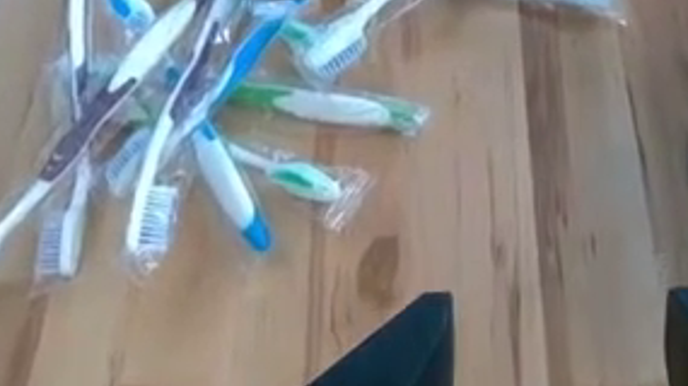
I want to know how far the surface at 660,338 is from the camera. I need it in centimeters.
25.9cm.
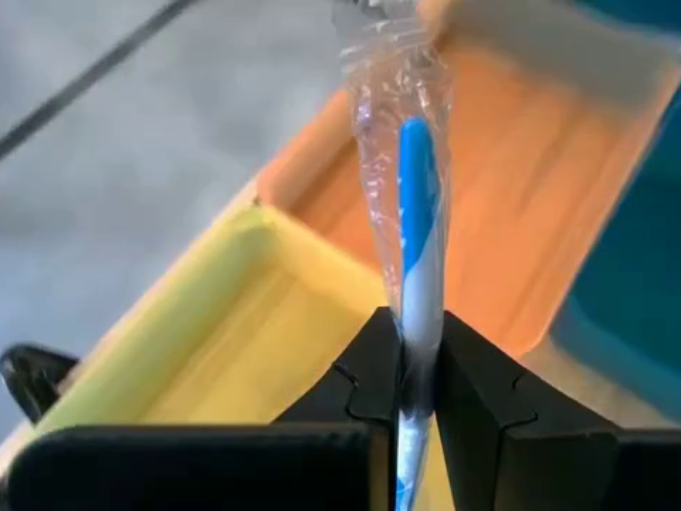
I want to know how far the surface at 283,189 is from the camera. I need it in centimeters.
32.4cm.
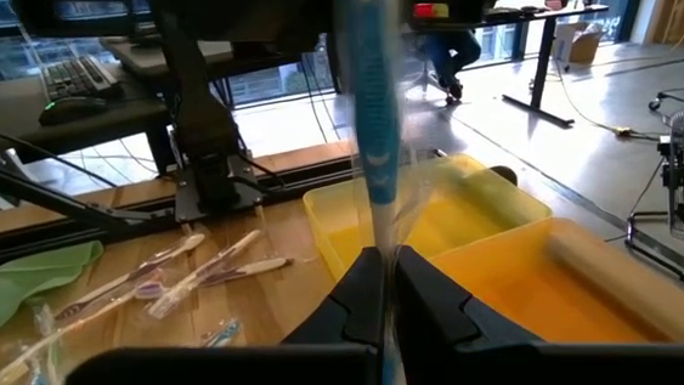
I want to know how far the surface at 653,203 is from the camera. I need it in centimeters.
193.9cm.
